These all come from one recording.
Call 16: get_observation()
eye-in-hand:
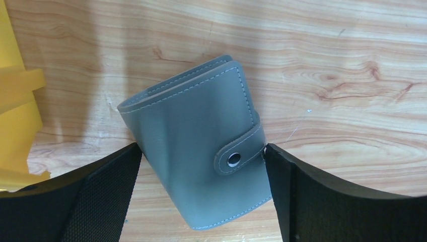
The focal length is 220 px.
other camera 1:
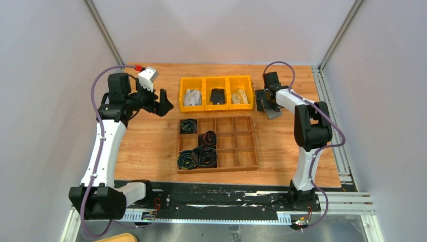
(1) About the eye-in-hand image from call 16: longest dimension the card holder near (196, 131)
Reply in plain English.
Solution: The real-world length of the card holder near (196, 131) comes to approximately 10.8 cm.
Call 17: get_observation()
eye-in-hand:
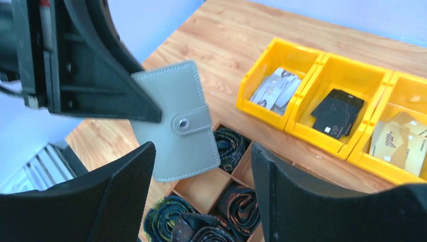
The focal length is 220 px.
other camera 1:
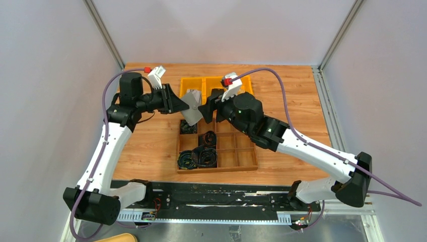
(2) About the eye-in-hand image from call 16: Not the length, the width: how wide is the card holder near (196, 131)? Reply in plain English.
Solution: To fit around the card holder near (196, 131), the fingers should spread 7.5 cm.
